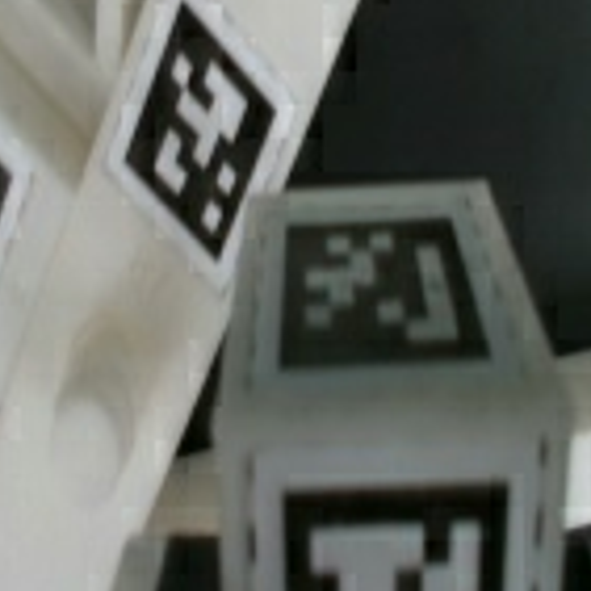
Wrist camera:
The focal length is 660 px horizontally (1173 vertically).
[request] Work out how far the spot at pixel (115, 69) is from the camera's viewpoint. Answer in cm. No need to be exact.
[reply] 12 cm.
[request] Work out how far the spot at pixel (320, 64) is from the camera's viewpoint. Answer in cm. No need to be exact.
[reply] 11 cm.
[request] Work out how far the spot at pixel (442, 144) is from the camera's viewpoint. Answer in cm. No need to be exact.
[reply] 22 cm.
